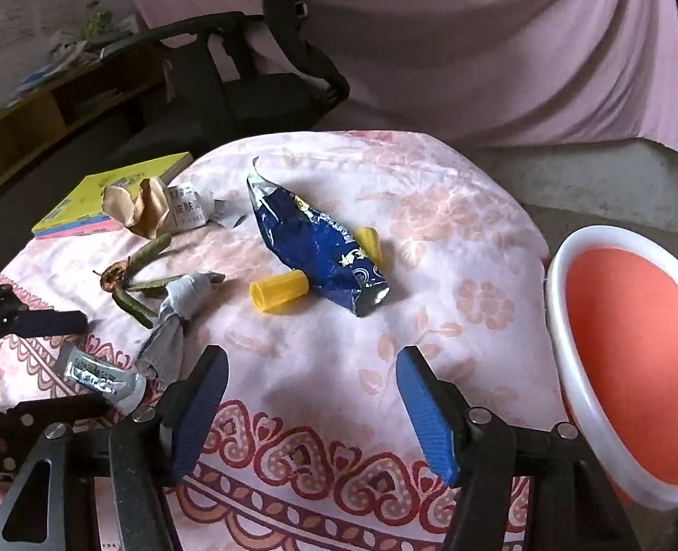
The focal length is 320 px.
depth of the blue foil wrapper at <316, 246>
Answer in inches.
=> Approximately 7.7 inches.
What distance separates the black chair at <258, 83> from the camera, in inches?
=> Approximately 28.4 inches.
From the black chair at <258, 83>, how far is the spot at pixel <254, 379>, in inches?
=> Approximately 32.3 inches.
What's nearer the camera in this picture, the cloth at <326, 357> or the spot at pixel <335, 488>?
=> The spot at pixel <335, 488>.
From the camera, how far is the grey crumpled wrapper at <185, 310>, in inches?
=> Approximately 6.1 inches.
Of the spot at pixel <240, 63> and the spot at pixel <249, 301>, which is a longer way from the camera?
=> The spot at pixel <240, 63>.
Would you say the spot at pixel <254, 379> or the spot at pixel <194, 312> is farther from the camera?
=> The spot at pixel <194, 312>.
